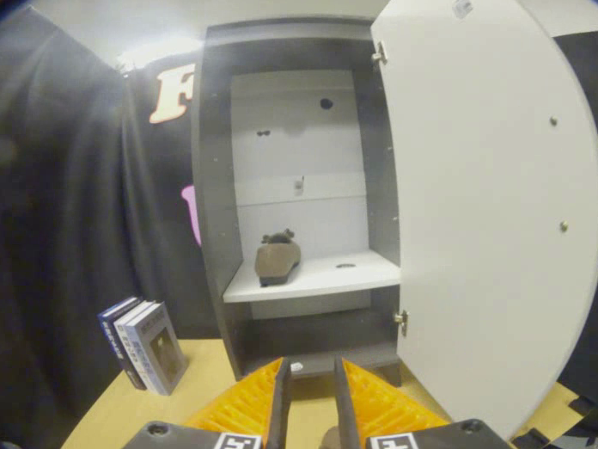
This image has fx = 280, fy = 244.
Compared to the grey shoe cabinet at 213,212, how much farther from the lens is the spot at pixel 223,389, in millimetres?
Along the optical axis, the spot at pixel 223,389 is offset behind the grey shoe cabinet at 213,212 by 101 millimeters.
Compared to the spot at pixel 541,193, how much farther from the lens is the spot at pixel 238,286, in millimetres?
Along the optical axis, the spot at pixel 238,286 is offset behind the spot at pixel 541,193 by 335 millimeters.
Compared to the spot at pixel 554,169, how much farther from the lens is the light wooden floor at 125,418, in millimetres?
Along the optical axis, the light wooden floor at 125,418 is offset behind the spot at pixel 554,169 by 258 millimeters.
Compared to the spot at pixel 132,372, how much farther from the lens is the spot at pixel 106,108, in millimetres?
Along the optical axis, the spot at pixel 106,108 is offset behind the spot at pixel 132,372 by 320 millimeters.
How far from the camera would you say the white shelf at 332,274 is, in millimetres?
The white shelf at 332,274 appears at a camera distance of 546 millimeters.
Let me know the depth of the spot at pixel 191,395. Report lengths in millimetres.
Looking through the camera, the spot at pixel 191,395 is about 554 millimeters away.
How long would a straight line from the white shelf at 332,274 to the light wooden floor at 125,418 be, in millimetres?
A straight line from the white shelf at 332,274 to the light wooden floor at 125,418 would be 665 millimeters long.
